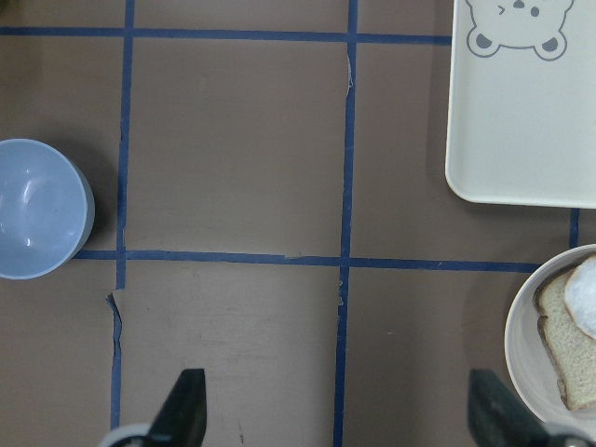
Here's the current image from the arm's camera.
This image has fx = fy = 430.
Operator: does the camera sit more than 20 cm from point (287, 41)
Answer yes or no.
Robot: Yes.
Operator: Work out how far point (17, 202) is from the camera's viewpoint. A rough figure will do.
Robot: Close to 46 cm.
Operator: What is the distance between the camera and point (440, 382)? A rough figure will do.
Robot: Close to 46 cm.
